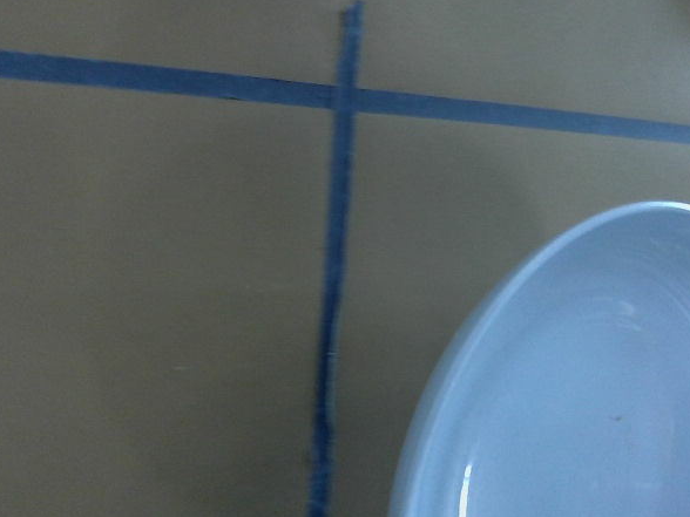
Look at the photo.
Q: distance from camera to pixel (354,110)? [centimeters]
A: Depth: 23.6 cm.
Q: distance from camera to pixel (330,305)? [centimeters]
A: Depth: 24.0 cm.
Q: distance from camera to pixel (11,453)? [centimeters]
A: Depth: 20.0 cm.
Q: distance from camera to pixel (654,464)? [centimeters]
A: Depth: 22.3 cm.
